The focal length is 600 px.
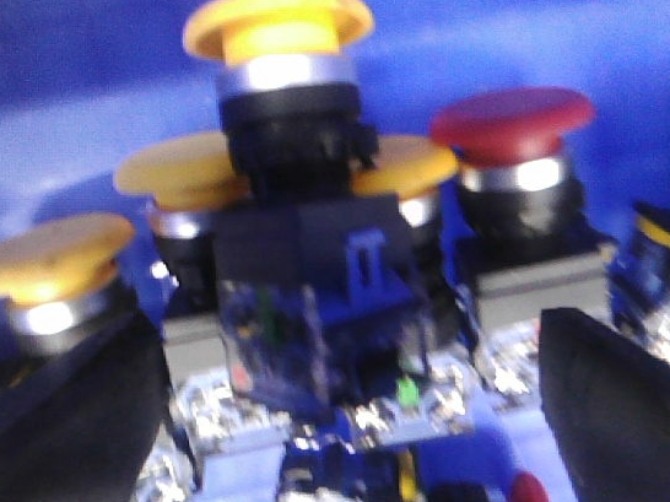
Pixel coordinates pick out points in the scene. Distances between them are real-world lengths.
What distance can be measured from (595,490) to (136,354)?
0.074 m

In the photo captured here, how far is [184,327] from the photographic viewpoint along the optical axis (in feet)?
0.464

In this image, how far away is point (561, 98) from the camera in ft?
0.436

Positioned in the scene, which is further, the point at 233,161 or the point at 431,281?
the point at 431,281

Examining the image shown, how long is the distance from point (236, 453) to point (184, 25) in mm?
110

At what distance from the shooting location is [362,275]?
114mm

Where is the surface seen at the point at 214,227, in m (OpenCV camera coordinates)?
(-0.026, -0.005, 0.131)

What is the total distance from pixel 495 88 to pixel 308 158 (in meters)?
0.074

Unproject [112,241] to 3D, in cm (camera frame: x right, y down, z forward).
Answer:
(-5.2, -0.2, 14.2)

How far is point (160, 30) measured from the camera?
148mm

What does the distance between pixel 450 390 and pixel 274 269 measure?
0.229 feet

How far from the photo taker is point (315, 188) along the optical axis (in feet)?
0.376

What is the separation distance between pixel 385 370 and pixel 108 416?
0.158 ft

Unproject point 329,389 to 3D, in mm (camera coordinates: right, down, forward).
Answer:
(-1, 24, 109)

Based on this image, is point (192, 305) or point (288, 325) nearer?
point (288, 325)

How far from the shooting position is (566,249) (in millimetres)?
142

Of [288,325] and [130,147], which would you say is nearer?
[288,325]

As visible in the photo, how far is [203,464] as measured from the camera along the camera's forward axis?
0.163 meters

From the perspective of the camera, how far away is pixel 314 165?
11.2 centimetres

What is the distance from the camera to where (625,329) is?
0.159 meters

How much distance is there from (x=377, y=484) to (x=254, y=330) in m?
0.076
